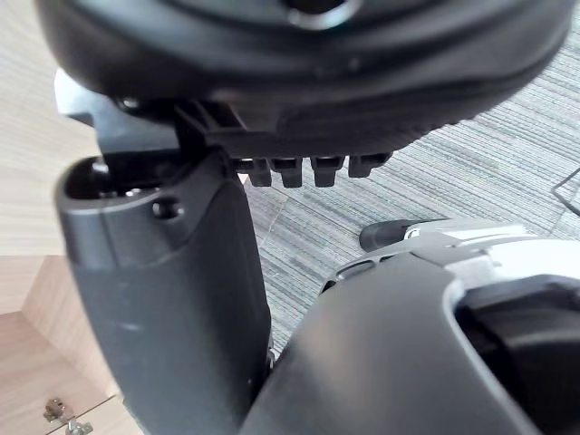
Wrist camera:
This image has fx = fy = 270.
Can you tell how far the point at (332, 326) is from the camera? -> About 2.5 in.
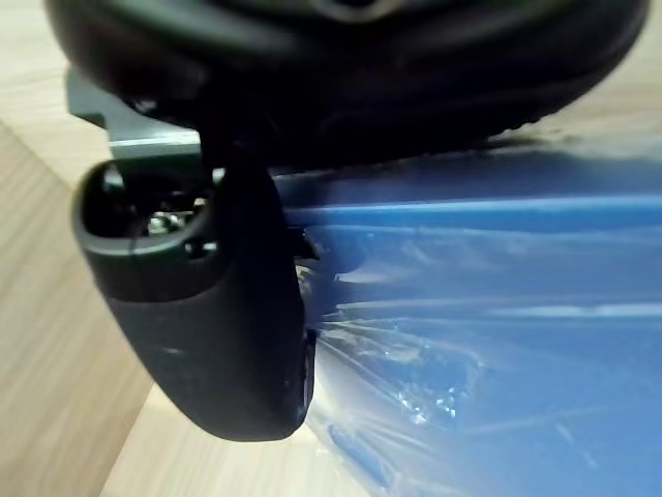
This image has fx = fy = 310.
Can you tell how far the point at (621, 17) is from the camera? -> About 1.7 in.
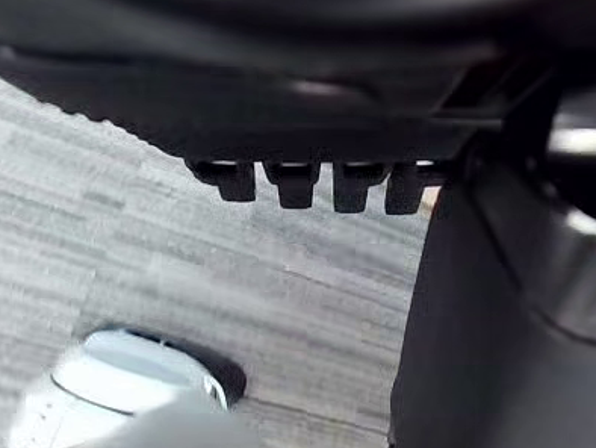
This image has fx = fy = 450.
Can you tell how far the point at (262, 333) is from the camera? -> About 23.7 in.
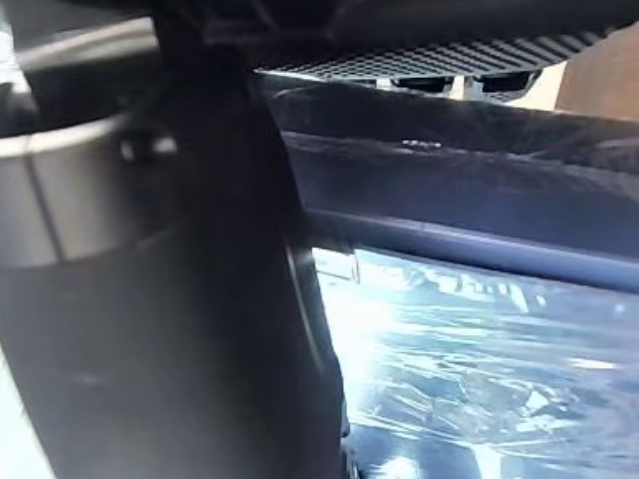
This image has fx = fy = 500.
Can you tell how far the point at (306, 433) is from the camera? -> About 2.9 in.
